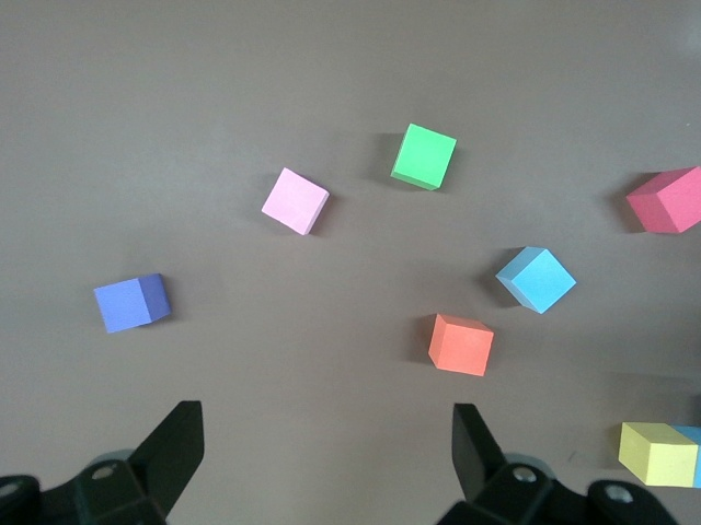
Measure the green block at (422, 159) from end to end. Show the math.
Physical size ≈ 6.7 cm
Edges: (414, 184), (433, 131)
Size in pixels = √((433 − 414)² + (184 − 131)²) = 56 px
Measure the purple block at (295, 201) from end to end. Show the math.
Physical size ≈ 6.2 cm
Edges: (282, 224), (308, 180)
Size in pixels = √((308 − 282)² + (224 − 180)²) = 51 px
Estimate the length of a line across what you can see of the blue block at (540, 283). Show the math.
Physical size ≈ 7.5 cm
Edges: (516, 257), (556, 300)
Size in pixels = √((556 − 516)² + (300 − 257)²) = 59 px
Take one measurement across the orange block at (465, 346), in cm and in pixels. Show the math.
Physical size ≈ 7.4 cm
Edges: (432, 339), (489, 351)
Size in pixels = √((489 − 432)² + (351 − 339)²) = 58 px
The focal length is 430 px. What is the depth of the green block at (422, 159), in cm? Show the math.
Depth = focal length × physical size / size in pixels = 430 × 6.7 / 56 = 51.4 cm
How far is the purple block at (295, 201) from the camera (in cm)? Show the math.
Depth = focal length × physical size / size in pixels = 430 × 6.2 / 51 = 52.3 cm
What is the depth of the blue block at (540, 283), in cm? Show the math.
Depth = focal length × physical size / size in pixels = 430 × 7.5 / 59 = 54.7 cm
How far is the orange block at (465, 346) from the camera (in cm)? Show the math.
Depth = focal length × physical size / size in pixels = 430 × 7.4 / 58 = 54.9 cm
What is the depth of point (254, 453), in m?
0.62
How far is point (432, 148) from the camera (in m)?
0.52
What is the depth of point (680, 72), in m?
0.56
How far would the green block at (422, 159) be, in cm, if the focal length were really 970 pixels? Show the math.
Depth = focal length × physical size / size in pixels = 970 × 6.7 / 56 = 116.1 cm
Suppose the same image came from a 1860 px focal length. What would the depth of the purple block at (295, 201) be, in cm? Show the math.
Depth = focal length × physical size / size in pixels = 1860 × 6.2 / 51 = 226.1 cm
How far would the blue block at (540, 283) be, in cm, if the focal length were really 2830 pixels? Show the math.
Depth = focal length × physical size / size in pixels = 2830 × 7.5 / 59 = 359.7 cm
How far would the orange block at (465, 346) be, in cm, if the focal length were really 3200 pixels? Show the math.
Depth = focal length × physical size / size in pixels = 3200 × 7.4 / 58 = 408.3 cm
